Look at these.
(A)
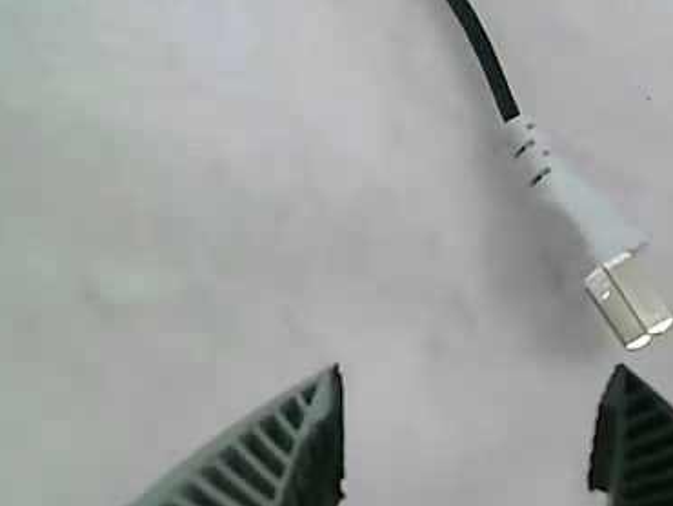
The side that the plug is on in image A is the right.
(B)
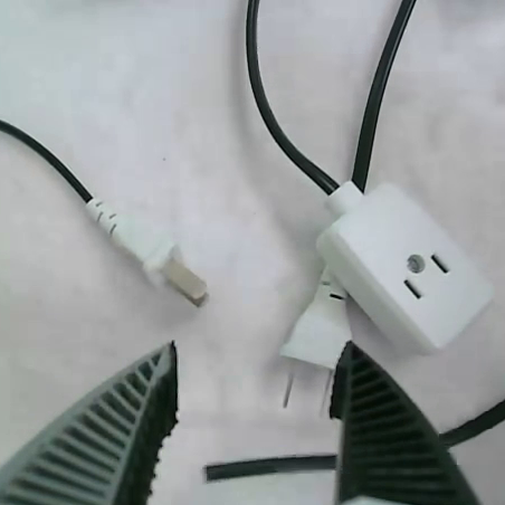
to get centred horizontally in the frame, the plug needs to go right.
